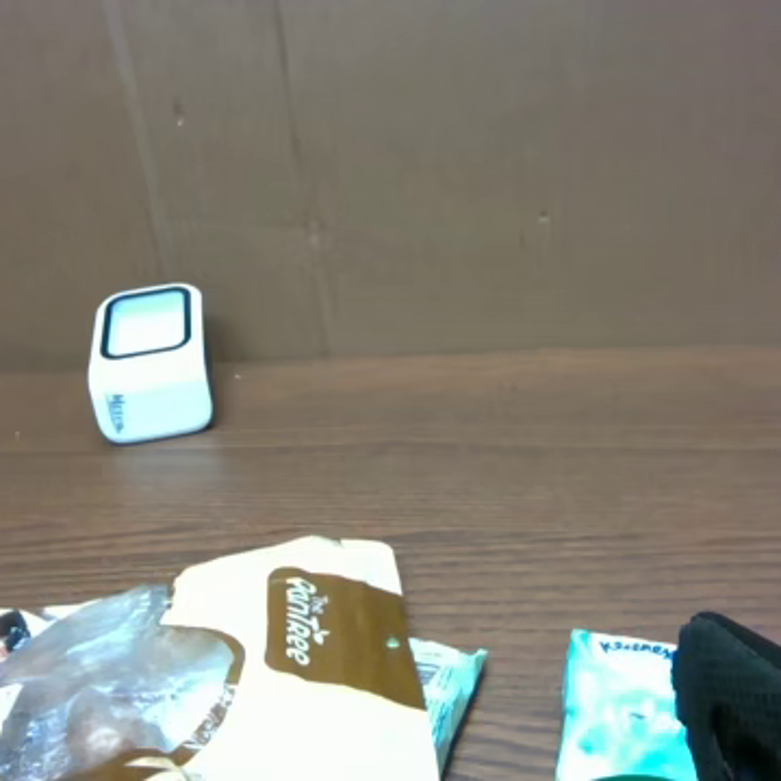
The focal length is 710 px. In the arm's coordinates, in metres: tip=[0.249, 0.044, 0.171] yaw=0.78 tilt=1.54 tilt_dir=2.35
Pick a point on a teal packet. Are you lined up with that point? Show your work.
Teal packet: at (621, 727)
Where the gripper would land if lowered straight down: below the picture
Offset right in the picture ≈ 0.081 m
Offset up in the picture ≈ 0.101 m
Picture right, in the arm's axes = (cos(yaw), sin(yaw)) = (cos(0.78), sin(0.78)) = (0.711, 0.703)
Picture up, in the arm's axes = (-sin(yaw), cos(yaw)) = (-0.703, 0.711)
Move = offset right × picture right + offset up × picture up = 0.081 × (0.711, 0.703) + 0.101 × (-0.703, 0.711) = (-0.013, 0.129) m
Target = tip + move = (0.249, 0.044) + (-0.013, 0.129) = (0.236, 0.173) m
Length of the move = √((-0.013)² + 0.129²) = 0.130 m
Lined up (within 0.02 m)? 0.130 ≥ 0.02, so no
